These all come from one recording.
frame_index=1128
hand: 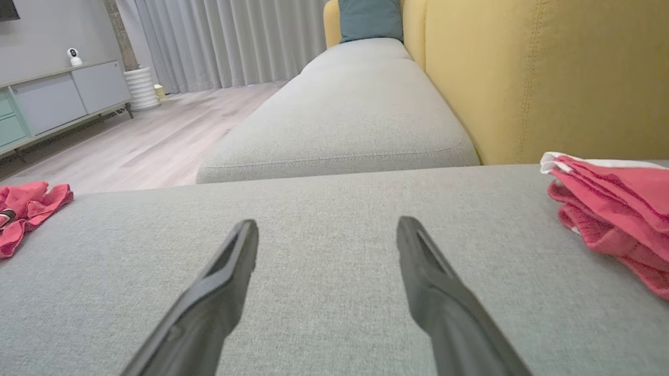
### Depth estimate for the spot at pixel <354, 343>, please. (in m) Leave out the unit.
0.2

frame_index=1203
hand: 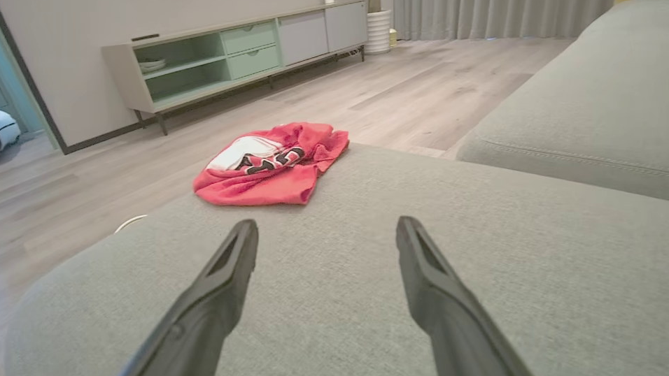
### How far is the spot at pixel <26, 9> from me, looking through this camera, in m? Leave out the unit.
1.6

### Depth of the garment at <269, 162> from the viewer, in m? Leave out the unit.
0.4

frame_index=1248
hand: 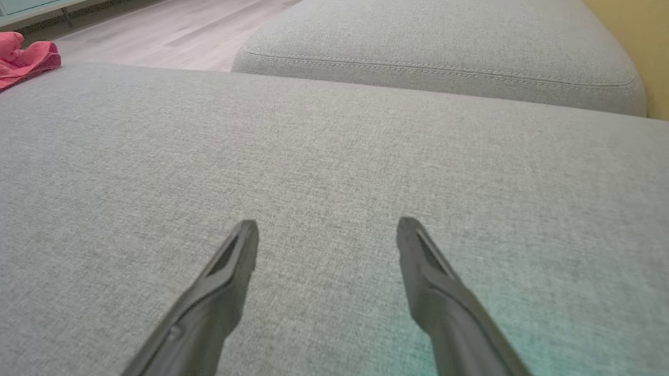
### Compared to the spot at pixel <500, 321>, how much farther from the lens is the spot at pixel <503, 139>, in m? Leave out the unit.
0.1

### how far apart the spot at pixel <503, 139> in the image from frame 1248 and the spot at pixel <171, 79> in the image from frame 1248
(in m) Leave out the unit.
0.3

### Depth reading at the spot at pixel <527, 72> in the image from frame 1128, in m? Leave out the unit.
0.5

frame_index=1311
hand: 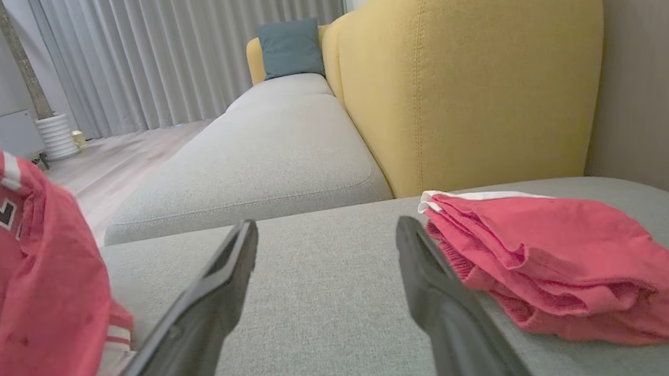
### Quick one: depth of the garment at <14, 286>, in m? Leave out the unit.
0.2

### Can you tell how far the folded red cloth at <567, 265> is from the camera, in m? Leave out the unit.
0.2

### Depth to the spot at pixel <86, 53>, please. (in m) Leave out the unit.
3.4

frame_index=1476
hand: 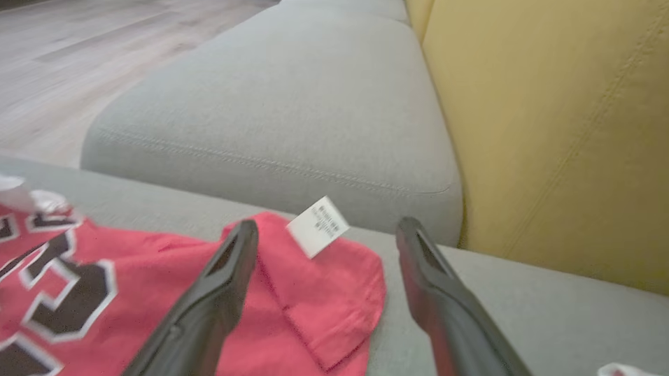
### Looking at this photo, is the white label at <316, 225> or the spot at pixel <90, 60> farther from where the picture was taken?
spot at pixel <90, 60>

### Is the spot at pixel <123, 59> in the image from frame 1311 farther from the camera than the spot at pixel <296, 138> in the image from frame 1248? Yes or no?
yes

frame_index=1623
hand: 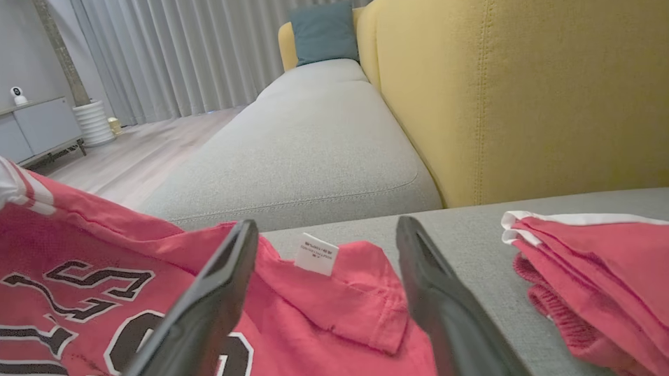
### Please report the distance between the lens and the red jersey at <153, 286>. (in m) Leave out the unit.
0.2

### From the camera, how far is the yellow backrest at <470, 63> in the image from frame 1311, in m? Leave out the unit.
0.5

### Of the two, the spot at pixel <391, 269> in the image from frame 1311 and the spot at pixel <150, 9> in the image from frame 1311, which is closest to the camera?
spot at pixel <391, 269> in the image from frame 1311

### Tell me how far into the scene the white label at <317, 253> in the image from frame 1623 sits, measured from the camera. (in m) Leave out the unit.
0.2

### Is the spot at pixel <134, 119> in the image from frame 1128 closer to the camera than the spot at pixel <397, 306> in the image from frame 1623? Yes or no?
no

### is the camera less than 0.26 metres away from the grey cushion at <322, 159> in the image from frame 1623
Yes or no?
no

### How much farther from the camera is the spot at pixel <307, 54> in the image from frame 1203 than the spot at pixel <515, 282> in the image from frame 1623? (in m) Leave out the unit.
2.4

